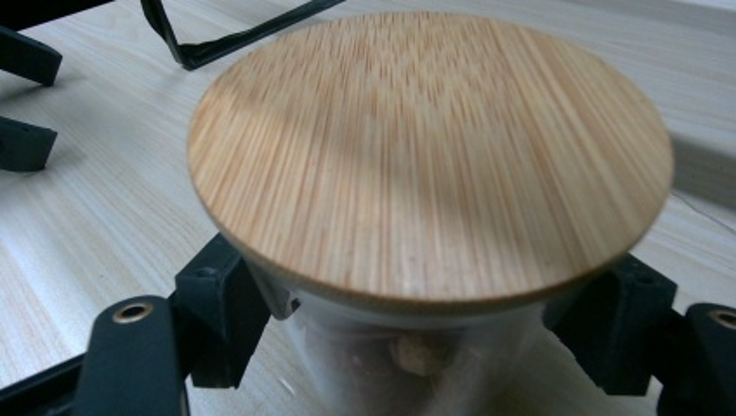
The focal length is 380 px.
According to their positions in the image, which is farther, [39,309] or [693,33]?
[693,33]

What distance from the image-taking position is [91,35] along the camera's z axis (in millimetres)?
295

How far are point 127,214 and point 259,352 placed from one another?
93mm

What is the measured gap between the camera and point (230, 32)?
11.22 inches

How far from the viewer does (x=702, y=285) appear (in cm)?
12.9

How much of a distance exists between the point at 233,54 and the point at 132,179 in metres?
0.12

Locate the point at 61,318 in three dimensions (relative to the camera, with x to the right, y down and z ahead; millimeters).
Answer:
(-107, 38, 131)

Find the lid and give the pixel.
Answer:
[429, 156]

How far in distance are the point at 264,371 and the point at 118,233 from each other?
3.60 inches

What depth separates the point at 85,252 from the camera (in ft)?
0.49

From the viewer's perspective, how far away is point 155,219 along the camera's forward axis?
161 mm

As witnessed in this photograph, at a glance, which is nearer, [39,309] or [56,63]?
[39,309]

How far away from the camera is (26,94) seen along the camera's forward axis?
0.24 m

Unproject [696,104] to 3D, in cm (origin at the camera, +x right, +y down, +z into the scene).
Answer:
(17.6, -5.6, 19.9)

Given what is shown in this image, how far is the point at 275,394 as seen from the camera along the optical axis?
0.366ft

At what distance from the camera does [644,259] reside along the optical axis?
0.14 m

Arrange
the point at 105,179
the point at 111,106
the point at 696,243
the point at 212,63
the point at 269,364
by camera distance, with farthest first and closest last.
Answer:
the point at 212,63
the point at 111,106
the point at 105,179
the point at 696,243
the point at 269,364

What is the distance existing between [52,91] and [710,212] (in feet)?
1.17
